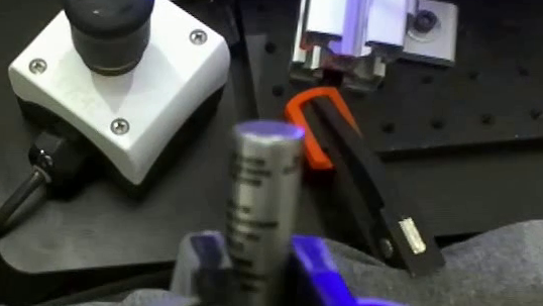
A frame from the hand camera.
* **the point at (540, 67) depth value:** 43 centimetres
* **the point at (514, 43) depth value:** 43 centimetres
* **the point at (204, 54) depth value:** 34 centimetres
